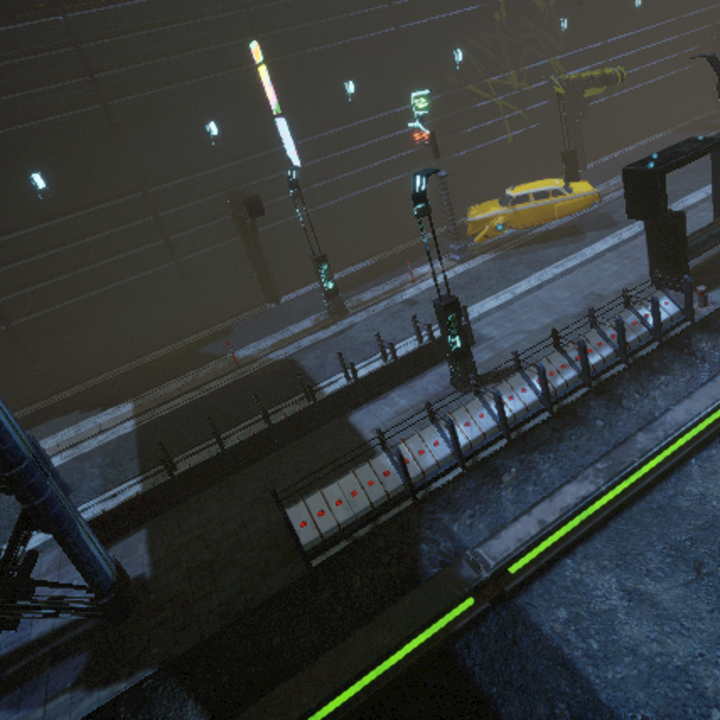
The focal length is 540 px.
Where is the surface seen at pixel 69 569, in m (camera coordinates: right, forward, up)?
(-6.09, 12.77, -4.34)

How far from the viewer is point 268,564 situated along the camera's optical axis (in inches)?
432

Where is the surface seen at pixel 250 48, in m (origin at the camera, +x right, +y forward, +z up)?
(-4.08, 19.52, 11.78)

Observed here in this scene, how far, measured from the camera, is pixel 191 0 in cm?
1855

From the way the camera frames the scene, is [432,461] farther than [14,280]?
No

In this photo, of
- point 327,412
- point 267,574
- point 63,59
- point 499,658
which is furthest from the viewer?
point 63,59

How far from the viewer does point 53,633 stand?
11.3 meters

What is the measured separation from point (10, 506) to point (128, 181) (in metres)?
11.3

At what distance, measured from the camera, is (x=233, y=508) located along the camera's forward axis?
12.7 metres

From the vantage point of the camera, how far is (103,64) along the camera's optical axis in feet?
60.2

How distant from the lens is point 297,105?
21375 mm

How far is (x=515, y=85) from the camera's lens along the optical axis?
24.6 metres

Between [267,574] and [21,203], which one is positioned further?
[21,203]

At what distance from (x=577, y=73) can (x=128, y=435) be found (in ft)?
83.1

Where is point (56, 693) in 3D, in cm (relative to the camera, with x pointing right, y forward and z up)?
(-492, 1015, -541)

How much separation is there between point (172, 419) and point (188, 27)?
45.2 feet

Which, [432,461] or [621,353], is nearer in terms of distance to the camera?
[432,461]

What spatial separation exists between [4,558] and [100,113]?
600 inches

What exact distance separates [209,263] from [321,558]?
48.5 feet

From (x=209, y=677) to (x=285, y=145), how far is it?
17786 mm

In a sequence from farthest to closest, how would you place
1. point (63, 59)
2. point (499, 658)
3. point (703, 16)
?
point (703, 16) > point (63, 59) > point (499, 658)

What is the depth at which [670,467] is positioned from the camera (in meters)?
10.8

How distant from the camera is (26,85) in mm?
17847
